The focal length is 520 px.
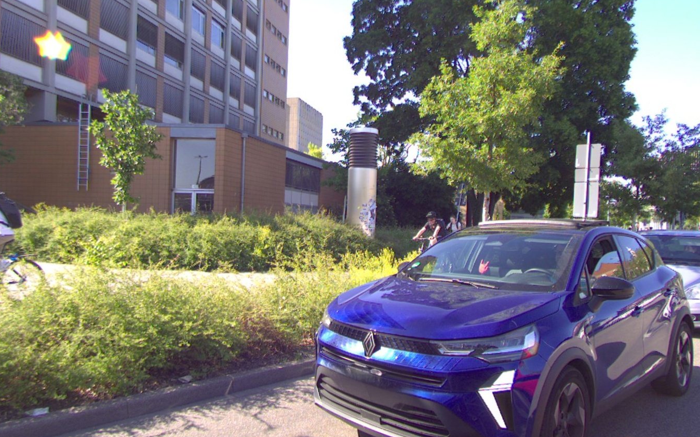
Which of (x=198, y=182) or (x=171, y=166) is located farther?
(x=198, y=182)

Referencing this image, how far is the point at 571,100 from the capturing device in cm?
2992

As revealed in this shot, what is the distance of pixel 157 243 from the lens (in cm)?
1320

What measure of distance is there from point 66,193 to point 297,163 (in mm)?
12156

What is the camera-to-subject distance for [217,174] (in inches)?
828

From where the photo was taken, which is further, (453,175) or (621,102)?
(621,102)

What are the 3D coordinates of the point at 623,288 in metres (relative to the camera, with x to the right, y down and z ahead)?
(1.83, 0.46, 3.69)

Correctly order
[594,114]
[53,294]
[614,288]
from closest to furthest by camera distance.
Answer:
[614,288] < [53,294] < [594,114]

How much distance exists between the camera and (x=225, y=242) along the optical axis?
44.1 ft

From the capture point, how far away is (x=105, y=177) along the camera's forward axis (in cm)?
2172

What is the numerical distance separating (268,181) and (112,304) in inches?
802

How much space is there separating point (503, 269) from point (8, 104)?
1954 cm

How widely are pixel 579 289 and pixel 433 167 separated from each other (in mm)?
6510

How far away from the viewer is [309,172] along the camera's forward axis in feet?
101

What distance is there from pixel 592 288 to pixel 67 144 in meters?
23.5

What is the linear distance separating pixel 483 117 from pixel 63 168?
20.0 meters

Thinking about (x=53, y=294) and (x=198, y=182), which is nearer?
(x=53, y=294)

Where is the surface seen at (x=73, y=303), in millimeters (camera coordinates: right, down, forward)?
(-2524, 751, 4465)

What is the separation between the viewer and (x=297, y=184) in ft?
95.3

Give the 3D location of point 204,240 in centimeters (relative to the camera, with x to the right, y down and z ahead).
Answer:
(-380, 55, 1307)

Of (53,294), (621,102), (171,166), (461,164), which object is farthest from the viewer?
(621,102)

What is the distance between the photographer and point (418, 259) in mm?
4773

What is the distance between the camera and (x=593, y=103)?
29.1 metres
